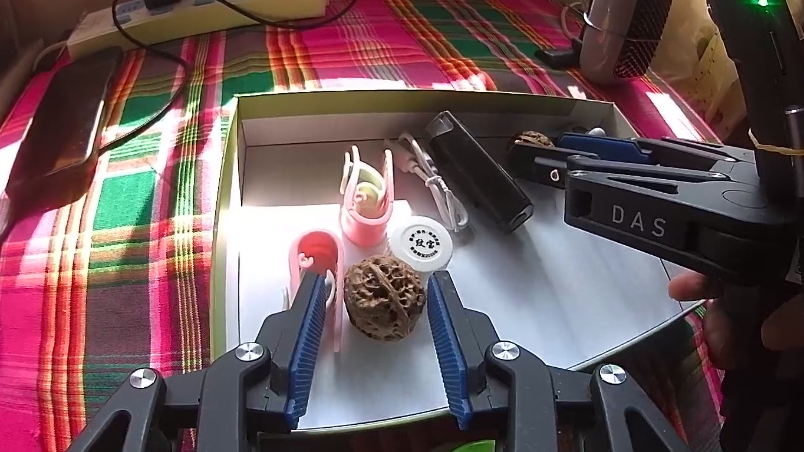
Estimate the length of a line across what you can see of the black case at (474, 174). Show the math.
Actual span ≈ 2.1 cm
Edges: (460, 188), (492, 158)
Span in the image = sqrt((492 - 460)^2 + (188 - 158)^2) = 44 px
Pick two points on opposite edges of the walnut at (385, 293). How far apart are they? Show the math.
Actual span ≈ 3.1 cm
Edges: (385, 255), (385, 341)
Span in the image = 341 - 255 = 86 px
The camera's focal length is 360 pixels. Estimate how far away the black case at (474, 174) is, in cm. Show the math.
Depth = focal length * actual span / span in the image = 360 * 2.1 / 44 = 17.2 cm
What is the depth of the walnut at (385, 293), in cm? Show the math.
Depth = focal length * actual span / span in the image = 360 * 3.1 / 86 = 13.0 cm
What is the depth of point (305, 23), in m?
0.298
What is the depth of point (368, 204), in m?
0.158
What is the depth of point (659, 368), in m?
0.129
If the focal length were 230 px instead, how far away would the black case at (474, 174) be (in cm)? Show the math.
Depth = focal length * actual span / span in the image = 230 * 2.1 / 44 = 11.0 cm
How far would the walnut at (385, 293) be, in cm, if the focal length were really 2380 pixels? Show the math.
Depth = focal length * actual span / span in the image = 2380 * 3.1 / 86 = 85.8 cm
